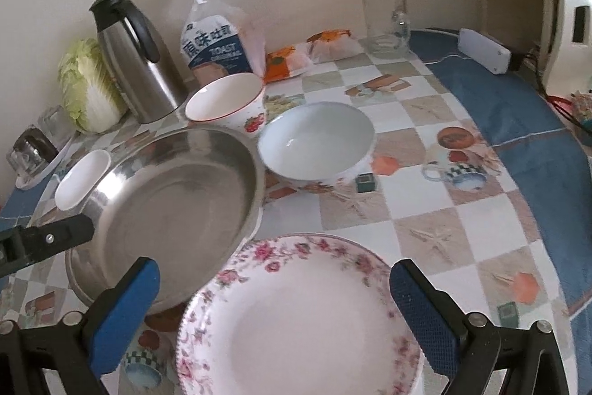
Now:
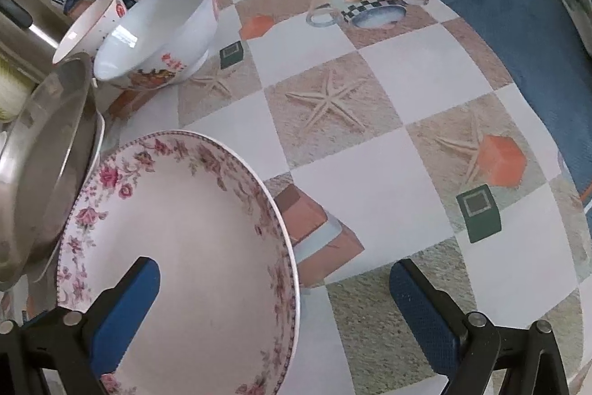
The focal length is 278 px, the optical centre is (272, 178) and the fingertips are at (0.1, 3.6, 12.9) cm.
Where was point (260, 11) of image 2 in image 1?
[387, 151]
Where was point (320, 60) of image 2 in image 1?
[431, 208]
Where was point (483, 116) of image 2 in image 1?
[519, 260]
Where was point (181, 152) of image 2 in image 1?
[340, 253]
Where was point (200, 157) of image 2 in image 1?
[356, 260]
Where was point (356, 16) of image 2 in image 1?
[455, 178]
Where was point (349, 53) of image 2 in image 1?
[449, 207]
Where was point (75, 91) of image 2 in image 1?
[220, 162]
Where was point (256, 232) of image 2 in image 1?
[388, 315]
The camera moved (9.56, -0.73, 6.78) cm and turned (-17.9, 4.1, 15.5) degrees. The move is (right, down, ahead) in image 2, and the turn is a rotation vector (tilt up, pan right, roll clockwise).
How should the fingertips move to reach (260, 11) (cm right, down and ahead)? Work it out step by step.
Same point in image 1: (387, 151)
Lens distortion: too large to triangulate
Estimated depth ≈ 20.7 cm
Right of the camera ≈ -1.0 cm
Down from the camera ≈ -14.3 cm
Offset = (right, down, depth) - fingertips = (-1.0, -14.3, 20.7) - (0.1, 3.6, 12.9) = (-1.1, -17.9, 7.8) cm
Would closing now pinch that exact spot? no
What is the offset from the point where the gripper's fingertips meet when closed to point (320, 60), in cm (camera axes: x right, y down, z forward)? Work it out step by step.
Same point in image 1: (431, 208)
Lens distortion: too large to triangulate
Estimated depth ≈ 16.6 cm
Right of the camera ≈ 3.1 cm
Down from the camera ≈ -7.6 cm
Offset = (right, down, depth) - fingertips = (3.1, -7.6, 16.6) - (0.1, 3.6, 12.9) = (3.0, -11.2, 3.7) cm
Would closing now pinch that exact spot? no
